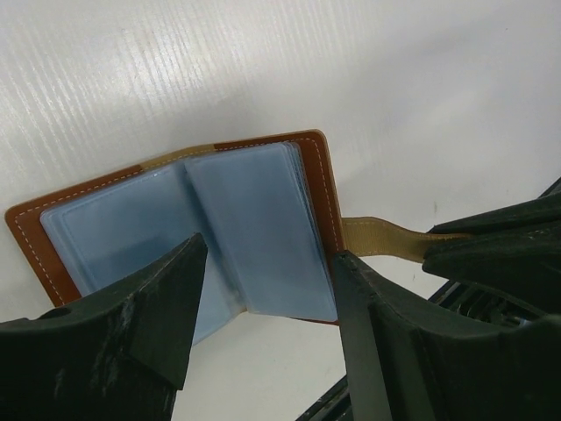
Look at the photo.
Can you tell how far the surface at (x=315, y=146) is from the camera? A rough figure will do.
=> I'd estimate 138 millimeters.
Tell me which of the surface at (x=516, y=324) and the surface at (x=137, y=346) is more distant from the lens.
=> Farther: the surface at (x=516, y=324)
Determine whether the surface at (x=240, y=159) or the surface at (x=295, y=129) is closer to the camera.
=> The nearer one is the surface at (x=240, y=159).
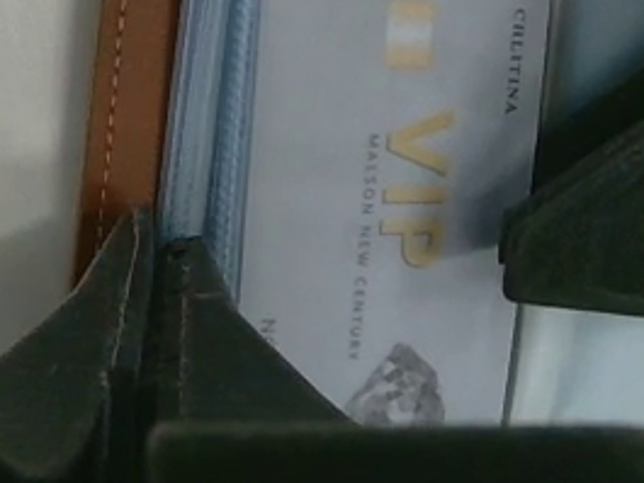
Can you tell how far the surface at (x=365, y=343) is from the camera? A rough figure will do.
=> I'd estimate 163 millimeters.
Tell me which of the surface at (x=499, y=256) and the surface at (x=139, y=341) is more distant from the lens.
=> Farther: the surface at (x=499, y=256)
